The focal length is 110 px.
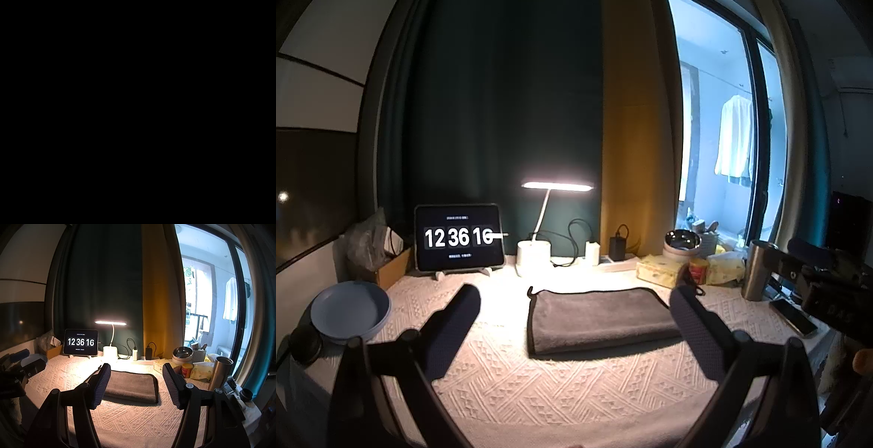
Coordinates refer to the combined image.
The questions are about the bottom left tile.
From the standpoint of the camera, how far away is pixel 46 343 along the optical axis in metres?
0.489

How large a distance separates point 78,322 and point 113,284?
1.207ft

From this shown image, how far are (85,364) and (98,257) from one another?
0.721m

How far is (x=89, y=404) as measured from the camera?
6.1cm

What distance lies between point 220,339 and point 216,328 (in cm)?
28.5

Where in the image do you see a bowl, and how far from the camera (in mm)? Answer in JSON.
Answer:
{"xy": [183, 356], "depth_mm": 565}

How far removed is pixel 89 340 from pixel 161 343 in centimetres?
47.9

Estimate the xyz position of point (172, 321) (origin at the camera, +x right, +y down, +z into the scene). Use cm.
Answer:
(20.6, -9.0, 59.6)

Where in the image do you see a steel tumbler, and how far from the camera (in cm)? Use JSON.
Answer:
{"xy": [220, 373], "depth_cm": 30.6}

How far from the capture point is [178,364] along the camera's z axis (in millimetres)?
520

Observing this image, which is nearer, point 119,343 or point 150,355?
point 150,355

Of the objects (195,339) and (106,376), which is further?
(195,339)

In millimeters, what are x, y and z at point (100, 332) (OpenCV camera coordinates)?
(-253, -25, 711)

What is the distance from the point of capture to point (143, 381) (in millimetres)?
444

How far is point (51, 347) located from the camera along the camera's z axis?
0.515 m

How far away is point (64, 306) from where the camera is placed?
2.152 feet

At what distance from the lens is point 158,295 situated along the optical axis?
0.591 metres

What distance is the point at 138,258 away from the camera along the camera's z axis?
0.541m

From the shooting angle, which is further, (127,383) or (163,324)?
(163,324)
